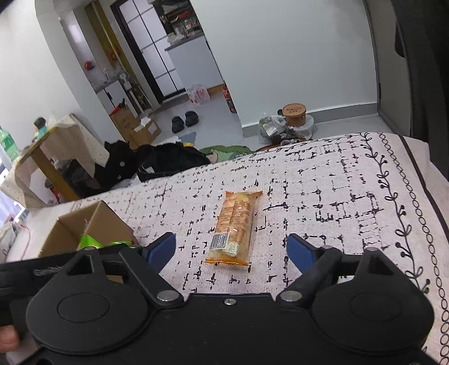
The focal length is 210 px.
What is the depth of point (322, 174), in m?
0.25
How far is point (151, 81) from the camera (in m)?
2.73
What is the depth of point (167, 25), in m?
2.08
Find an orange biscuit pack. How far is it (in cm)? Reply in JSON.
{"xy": [234, 227], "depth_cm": 21.9}
